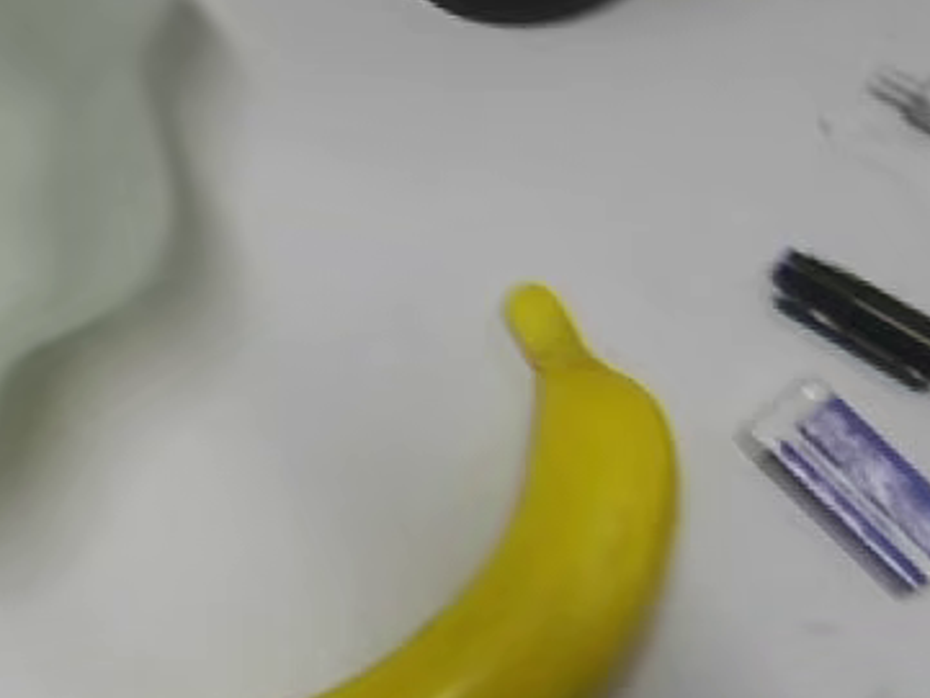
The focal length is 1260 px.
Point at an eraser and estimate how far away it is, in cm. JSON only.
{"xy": [812, 441], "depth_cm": 27.2}
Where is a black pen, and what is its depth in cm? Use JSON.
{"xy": [835, 305], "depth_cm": 28.1}
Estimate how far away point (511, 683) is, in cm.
25.0
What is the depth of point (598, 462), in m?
0.262
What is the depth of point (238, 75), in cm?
32.1
